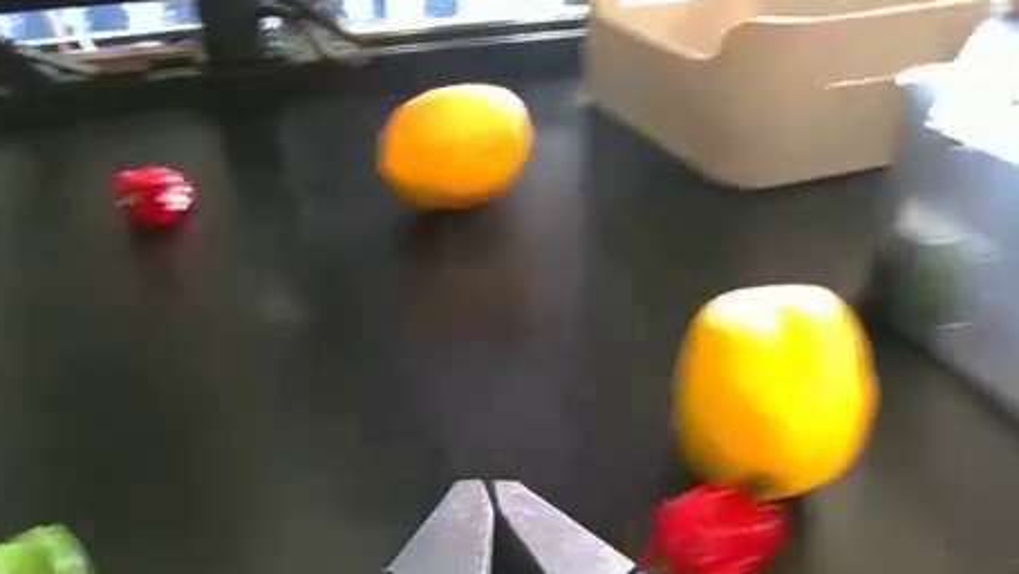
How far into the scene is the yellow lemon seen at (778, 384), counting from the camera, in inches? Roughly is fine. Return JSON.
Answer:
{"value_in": 7}
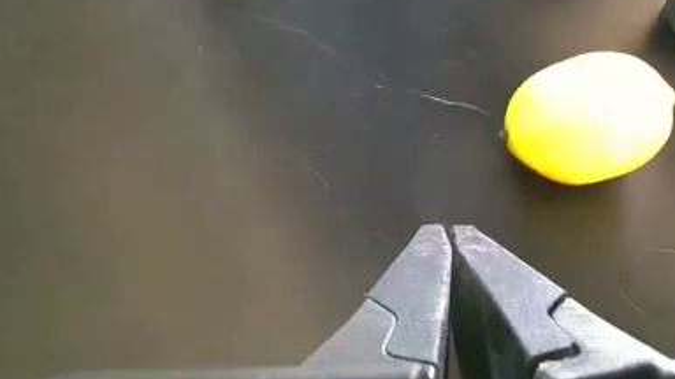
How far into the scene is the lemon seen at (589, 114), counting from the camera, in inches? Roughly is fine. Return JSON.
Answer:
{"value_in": 9}
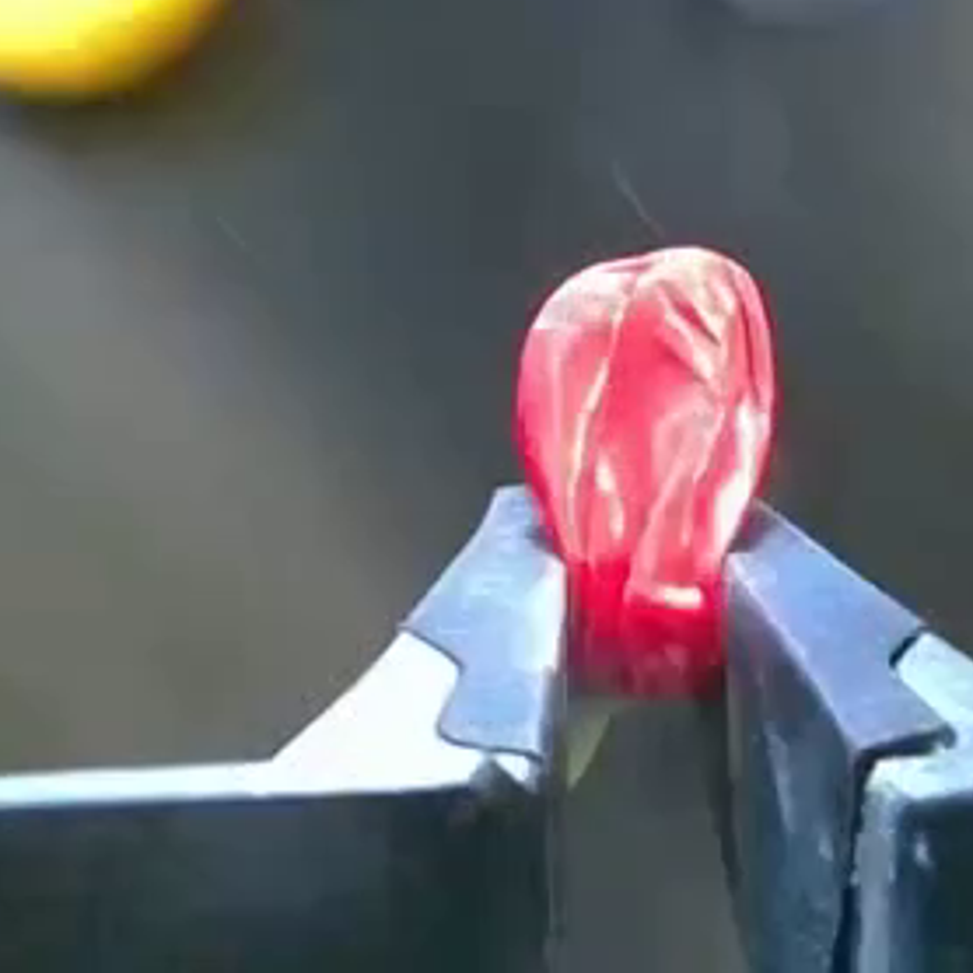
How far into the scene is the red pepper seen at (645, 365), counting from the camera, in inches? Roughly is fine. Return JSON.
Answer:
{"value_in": 4}
